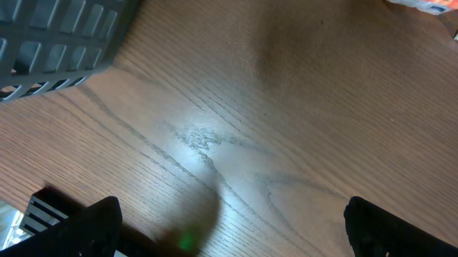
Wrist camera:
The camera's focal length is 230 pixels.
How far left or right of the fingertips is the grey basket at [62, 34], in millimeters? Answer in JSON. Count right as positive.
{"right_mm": -114}
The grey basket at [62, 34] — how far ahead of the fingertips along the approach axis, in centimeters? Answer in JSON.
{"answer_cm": 9.8}
